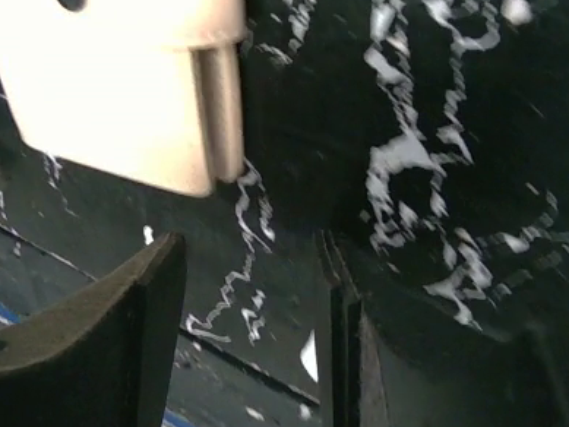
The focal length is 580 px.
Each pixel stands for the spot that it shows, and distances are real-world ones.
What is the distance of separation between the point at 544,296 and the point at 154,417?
91mm

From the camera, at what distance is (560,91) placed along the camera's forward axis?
104mm

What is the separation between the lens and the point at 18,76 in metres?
0.153

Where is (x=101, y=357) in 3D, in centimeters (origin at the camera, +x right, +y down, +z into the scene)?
(-2.7, 2.1, 8.7)

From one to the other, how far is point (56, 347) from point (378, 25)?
0.273 feet

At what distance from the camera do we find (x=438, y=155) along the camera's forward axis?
4.90 inches

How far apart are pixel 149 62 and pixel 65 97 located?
0.034 m

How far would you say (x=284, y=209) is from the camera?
157 millimetres

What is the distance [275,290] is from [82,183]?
3.07 inches

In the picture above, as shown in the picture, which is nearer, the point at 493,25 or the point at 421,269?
the point at 493,25

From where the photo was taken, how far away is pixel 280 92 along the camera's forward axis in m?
0.135

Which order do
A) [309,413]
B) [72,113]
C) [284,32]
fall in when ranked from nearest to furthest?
1. [284,32]
2. [72,113]
3. [309,413]

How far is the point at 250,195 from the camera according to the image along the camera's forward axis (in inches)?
6.30

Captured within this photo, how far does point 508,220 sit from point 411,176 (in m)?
0.023

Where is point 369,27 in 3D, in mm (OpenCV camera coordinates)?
(17, -38, 115)

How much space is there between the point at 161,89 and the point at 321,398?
4.57 inches

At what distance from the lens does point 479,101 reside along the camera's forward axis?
11.3 cm

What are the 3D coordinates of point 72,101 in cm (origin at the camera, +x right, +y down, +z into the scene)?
(-5.5, -2.9, 14.6)

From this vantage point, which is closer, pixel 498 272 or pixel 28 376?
pixel 28 376

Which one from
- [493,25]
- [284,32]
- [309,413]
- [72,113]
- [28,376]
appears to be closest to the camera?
[28,376]

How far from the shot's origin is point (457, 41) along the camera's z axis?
4.26 inches

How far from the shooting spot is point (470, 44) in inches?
4.22

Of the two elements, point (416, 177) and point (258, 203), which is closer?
point (416, 177)
